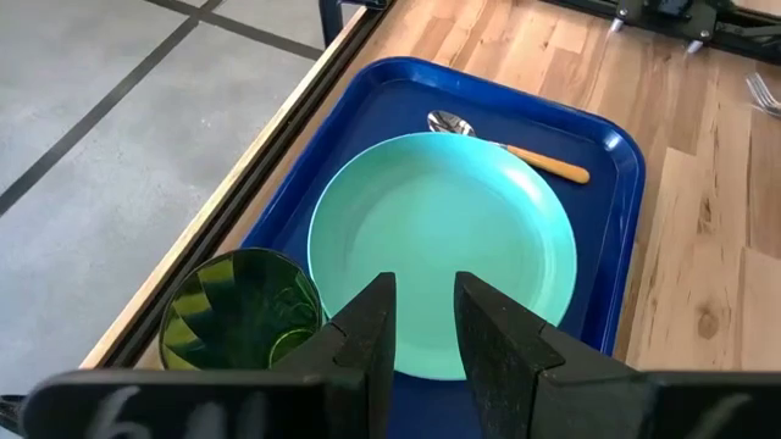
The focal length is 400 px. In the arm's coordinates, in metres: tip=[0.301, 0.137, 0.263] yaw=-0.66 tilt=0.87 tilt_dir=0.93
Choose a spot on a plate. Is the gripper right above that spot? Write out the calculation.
Plate: pixel (435, 207)
Spot straight below the gripper: (414, 397)
Offset right in the picture ≈ 0.026 m
Offset up in the picture ≈ 0.186 m
Picture right, in the arm's axes = (cos(yaw), sin(yaw)) = (cos(-0.66), sin(-0.66)) = (0.790, -0.613)
Picture up, in the arm's axes = (-sin(yaw), cos(yaw)) = (0.613, 0.790)
Move = offset right × picture right + offset up × picture up = 0.026 × (0.790, -0.613) + 0.186 × (0.613, 0.790) = (0.135, 0.131) m
Goal = tip + move = (0.301, 0.137) + (0.135, 0.131) = (0.436, 0.268) m
Distance to move = √(0.135² + 0.131²) = 0.188 m
Lined up (within 0.02 m)? 0.188 ≥ 0.02, so no
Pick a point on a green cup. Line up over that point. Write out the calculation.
Green cup: pixel (242, 316)
Spot straight below the gripper: (414, 397)
Offset right in the picture ≈ -0.124 m
Offset up in the picture ≈ 0.044 m
Picture right, in the arm's axes = (cos(yaw), sin(yaw)) = (cos(-0.66), sin(-0.66)) = (0.790, -0.613)
Picture up, in the arm's axes = (-sin(yaw), cos(yaw)) = (0.613, 0.790)
Move = offset right × picture right + offset up × picture up = -0.124 × (0.790, -0.613) + 0.044 × (0.613, 0.790) = (-0.071, 0.111) m
Goal = tip + move = (0.301, 0.137) + (-0.071, 0.111) = (0.230, 0.248) m
Distance to move = √((-0.071)² + 0.111²) = 0.132 m
Lined up before the move (within 0.02 m)? 0.132 ≥ 0.02, so no
